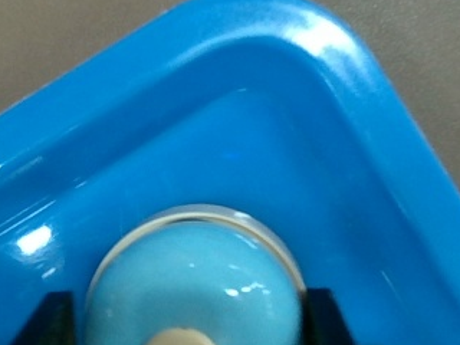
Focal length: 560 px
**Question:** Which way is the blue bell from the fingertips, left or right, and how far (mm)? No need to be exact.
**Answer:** 3 to the right

